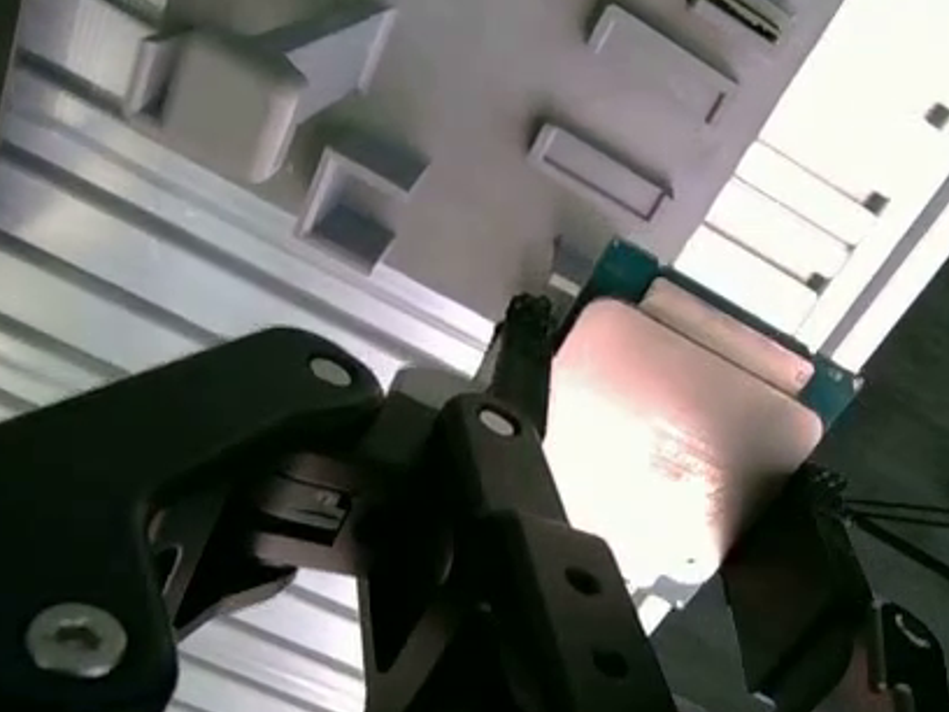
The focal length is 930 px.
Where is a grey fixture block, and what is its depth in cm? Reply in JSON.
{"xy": [657, 63], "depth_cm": 33.7}
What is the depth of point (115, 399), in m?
0.086
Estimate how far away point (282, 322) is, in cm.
41.7
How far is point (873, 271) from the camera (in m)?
0.395
